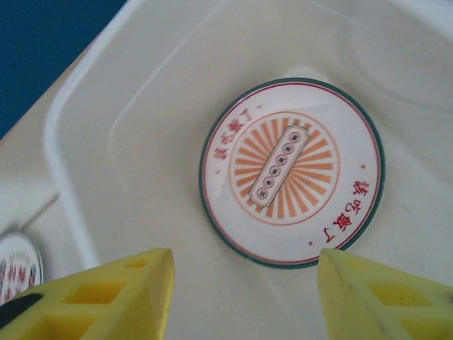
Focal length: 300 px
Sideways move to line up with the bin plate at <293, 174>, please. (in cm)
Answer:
4.9 cm to the right
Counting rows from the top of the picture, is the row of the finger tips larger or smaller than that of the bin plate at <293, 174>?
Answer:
larger
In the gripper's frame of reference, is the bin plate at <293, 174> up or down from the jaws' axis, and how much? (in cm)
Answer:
8.1 cm down
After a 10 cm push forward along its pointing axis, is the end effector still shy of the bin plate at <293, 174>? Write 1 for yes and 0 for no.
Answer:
1
